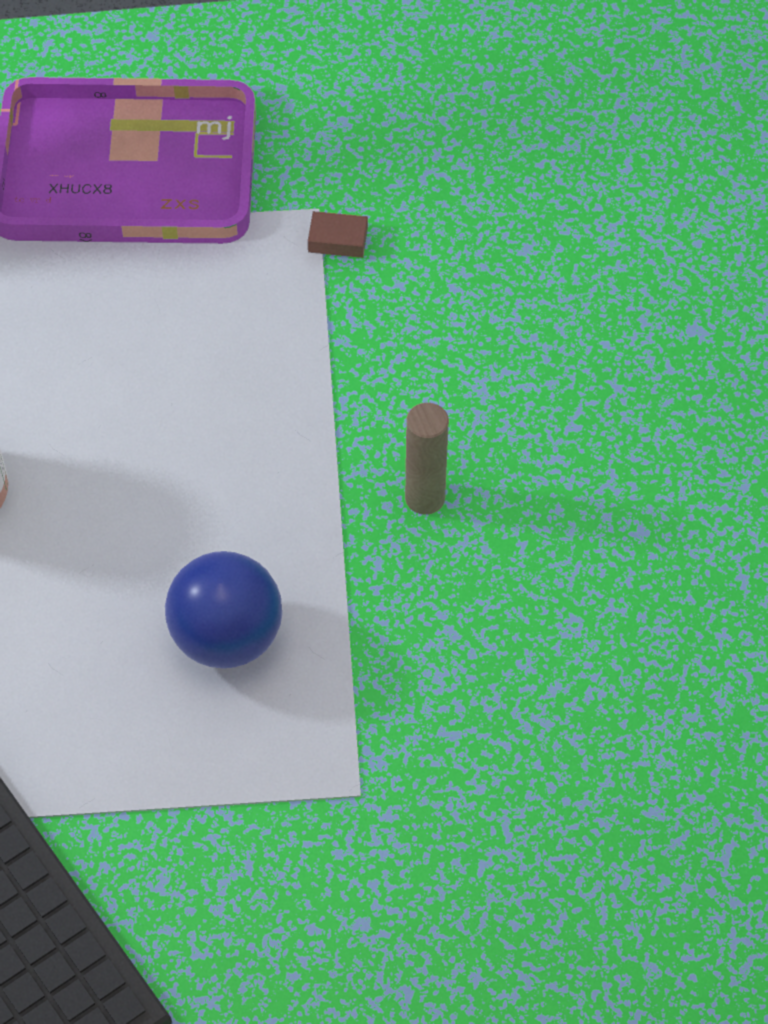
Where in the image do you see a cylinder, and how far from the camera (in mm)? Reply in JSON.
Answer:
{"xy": [426, 458], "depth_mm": 1312}

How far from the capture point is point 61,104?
1.526 m

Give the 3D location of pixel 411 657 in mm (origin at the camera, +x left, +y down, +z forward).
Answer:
(-16, 84, 1317)

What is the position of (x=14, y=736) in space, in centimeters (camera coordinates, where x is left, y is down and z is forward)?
(20.9, 12.7, 128.8)

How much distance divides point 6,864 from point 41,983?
0.234 feet

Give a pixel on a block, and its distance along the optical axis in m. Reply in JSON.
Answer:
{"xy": [337, 234], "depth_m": 1.457}

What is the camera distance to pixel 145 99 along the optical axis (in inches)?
60.19

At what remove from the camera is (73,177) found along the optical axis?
1.494 m

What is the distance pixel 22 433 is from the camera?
1.394 m

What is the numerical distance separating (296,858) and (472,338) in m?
0.366

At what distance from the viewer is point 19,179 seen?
149.3 centimetres

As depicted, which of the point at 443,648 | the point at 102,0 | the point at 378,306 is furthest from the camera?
the point at 102,0

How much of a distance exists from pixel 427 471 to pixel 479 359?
5.09 inches

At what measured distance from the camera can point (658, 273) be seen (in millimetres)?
1460

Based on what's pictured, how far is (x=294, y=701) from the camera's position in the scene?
1.300 metres

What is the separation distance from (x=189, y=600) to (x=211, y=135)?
38.9cm

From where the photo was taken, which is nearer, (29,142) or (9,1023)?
(9,1023)

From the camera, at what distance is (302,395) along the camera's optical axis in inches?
55.46

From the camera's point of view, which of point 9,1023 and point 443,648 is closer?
point 9,1023
